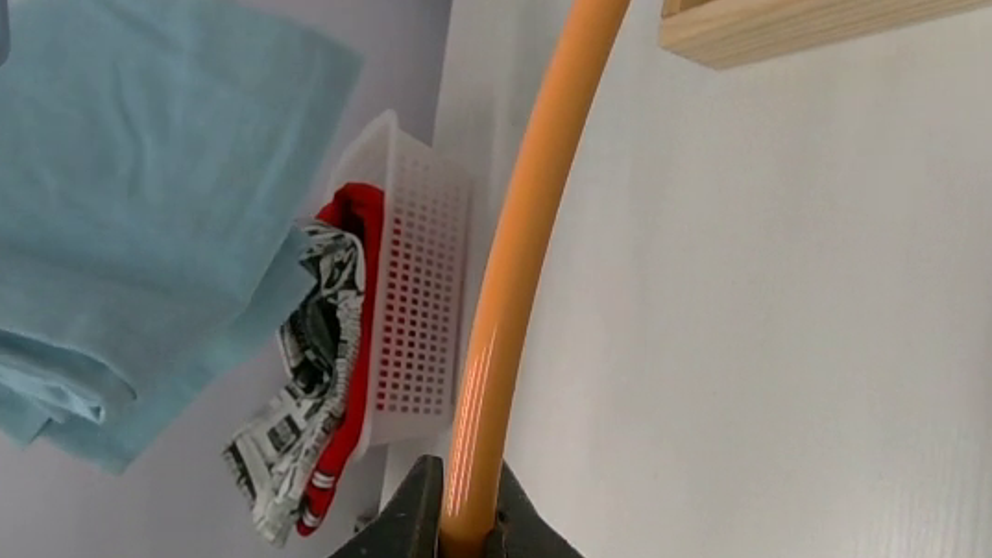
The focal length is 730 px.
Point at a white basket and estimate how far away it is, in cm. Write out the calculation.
Position in the image: (427, 187)
Endpoints: (391, 111), (423, 436)
Apparent size = sqrt((423 - 391)**2 + (436 - 111)**2) = 327 px
Actual size ~ 31.6 cm
Depth = focal length * actual size / apparent size = 730 * 31.6 / 327 = 70.5 cm
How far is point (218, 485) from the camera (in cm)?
89.4
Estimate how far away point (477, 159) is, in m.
0.761
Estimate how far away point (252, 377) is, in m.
0.898
